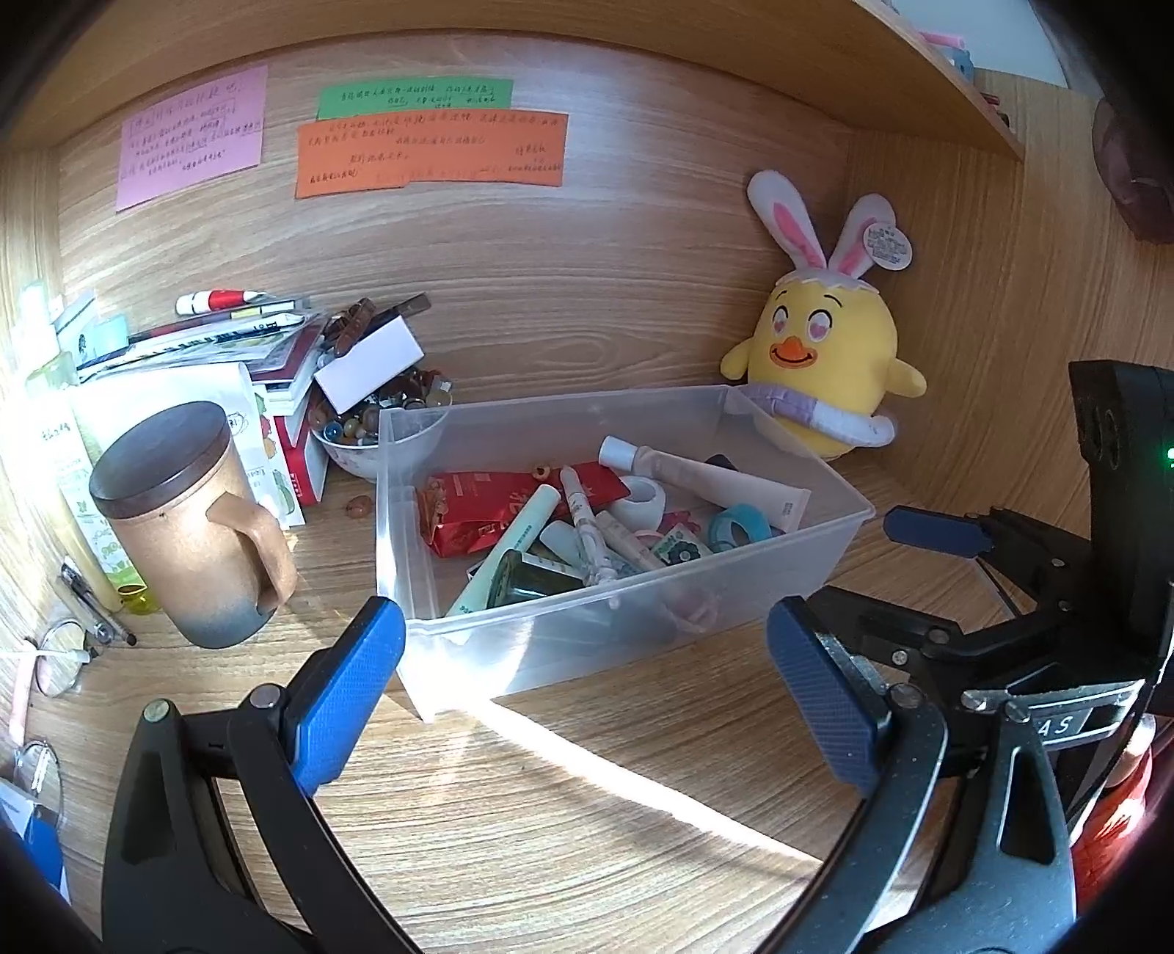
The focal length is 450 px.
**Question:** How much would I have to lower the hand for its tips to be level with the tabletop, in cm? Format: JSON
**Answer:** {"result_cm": 10.3}

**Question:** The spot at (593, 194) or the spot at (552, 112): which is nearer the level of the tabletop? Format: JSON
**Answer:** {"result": "spot at (593, 194)"}

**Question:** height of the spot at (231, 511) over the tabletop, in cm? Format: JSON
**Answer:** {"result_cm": 9.0}

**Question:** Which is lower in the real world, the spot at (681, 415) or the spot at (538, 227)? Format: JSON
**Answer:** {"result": "spot at (681, 415)"}

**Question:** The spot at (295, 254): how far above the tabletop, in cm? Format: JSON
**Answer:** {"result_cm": 16.9}

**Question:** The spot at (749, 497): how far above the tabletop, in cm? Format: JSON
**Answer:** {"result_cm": 4.1}

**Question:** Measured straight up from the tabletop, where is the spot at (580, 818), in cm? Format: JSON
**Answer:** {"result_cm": 0.0}

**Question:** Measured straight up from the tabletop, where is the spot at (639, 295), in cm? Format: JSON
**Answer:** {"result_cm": 11.5}

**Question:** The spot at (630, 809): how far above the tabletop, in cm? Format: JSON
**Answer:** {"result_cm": 0.0}

